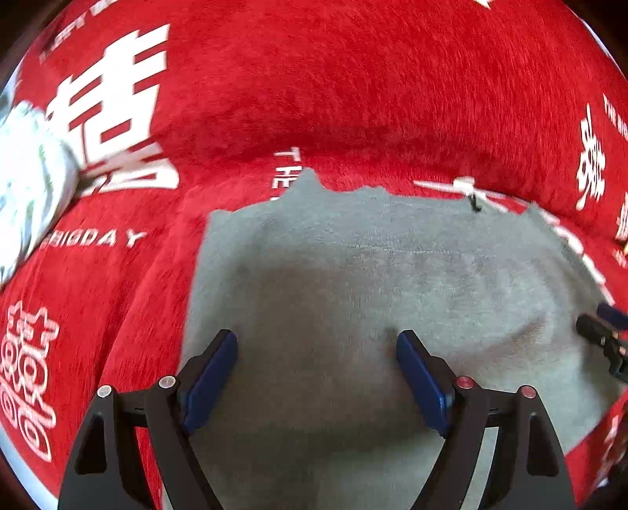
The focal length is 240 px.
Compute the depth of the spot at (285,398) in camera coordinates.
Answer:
10.2 centimetres
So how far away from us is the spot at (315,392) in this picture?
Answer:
10.4 centimetres
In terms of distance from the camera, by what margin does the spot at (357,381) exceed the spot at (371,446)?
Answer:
2.1 centimetres
